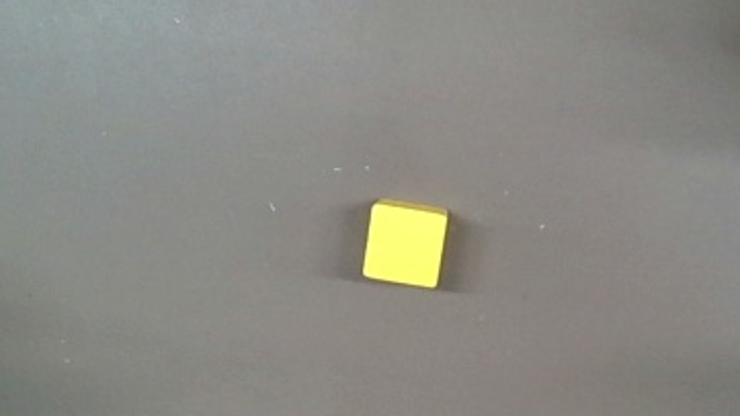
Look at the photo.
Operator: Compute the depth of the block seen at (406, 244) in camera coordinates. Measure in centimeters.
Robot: I'd say 51.9 cm.
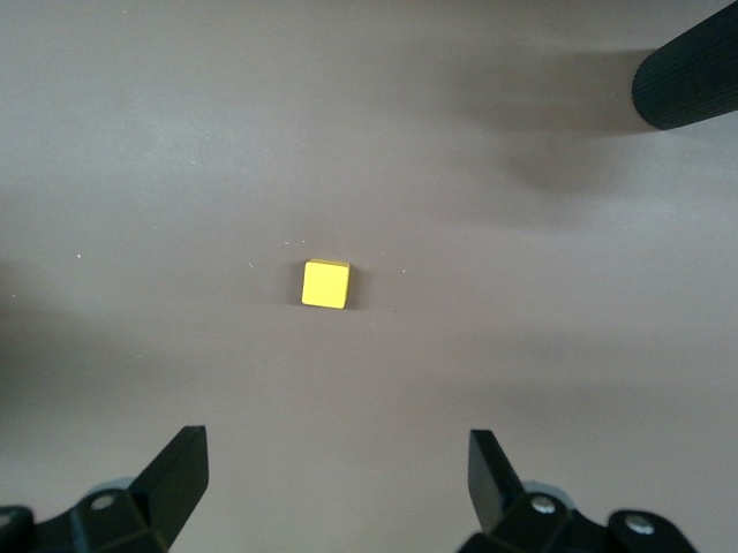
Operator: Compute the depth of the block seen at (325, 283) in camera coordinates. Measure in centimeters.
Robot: I'd say 51.6 cm.
